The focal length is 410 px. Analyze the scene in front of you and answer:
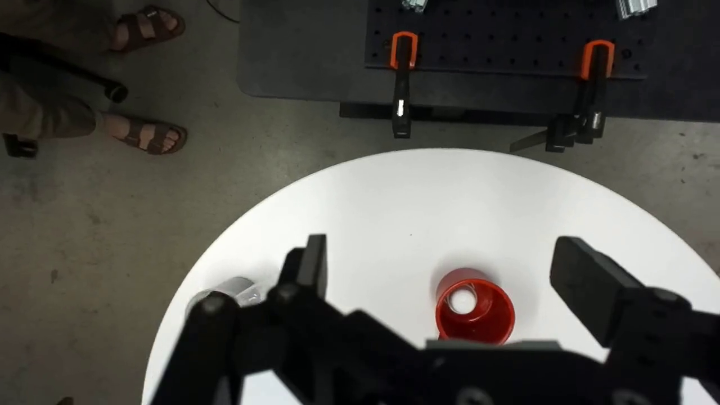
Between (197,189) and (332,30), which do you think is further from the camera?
(197,189)

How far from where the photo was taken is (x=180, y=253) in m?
1.413

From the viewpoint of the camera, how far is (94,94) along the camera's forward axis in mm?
1390

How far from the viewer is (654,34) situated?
0.456 metres

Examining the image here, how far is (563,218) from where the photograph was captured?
0.543 meters

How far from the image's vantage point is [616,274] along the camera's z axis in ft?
0.428

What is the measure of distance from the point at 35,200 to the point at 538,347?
182.2 cm

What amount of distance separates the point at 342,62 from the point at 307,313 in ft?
1.479

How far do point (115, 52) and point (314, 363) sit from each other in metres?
1.576

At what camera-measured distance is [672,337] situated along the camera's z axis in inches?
3.75

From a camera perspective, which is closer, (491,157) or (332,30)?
(332,30)

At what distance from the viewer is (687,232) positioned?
1206 millimetres

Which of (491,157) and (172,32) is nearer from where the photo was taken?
(491,157)

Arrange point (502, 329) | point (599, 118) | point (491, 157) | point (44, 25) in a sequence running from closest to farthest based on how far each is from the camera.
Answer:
1. point (599, 118)
2. point (502, 329)
3. point (491, 157)
4. point (44, 25)

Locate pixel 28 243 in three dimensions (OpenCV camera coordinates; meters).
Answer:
(-1.194, 0.144, 1.487)

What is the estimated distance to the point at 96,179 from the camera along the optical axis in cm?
143.4

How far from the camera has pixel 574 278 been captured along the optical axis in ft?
0.473

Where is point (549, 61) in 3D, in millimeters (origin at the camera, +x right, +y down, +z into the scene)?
(214, -161, 466)

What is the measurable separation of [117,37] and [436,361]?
155.2 cm

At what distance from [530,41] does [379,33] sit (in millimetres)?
174

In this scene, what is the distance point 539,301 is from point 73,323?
1609mm

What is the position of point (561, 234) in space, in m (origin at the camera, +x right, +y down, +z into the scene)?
(0.266, 0.041, 0.545)

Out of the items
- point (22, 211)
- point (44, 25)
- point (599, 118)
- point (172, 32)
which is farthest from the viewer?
point (22, 211)
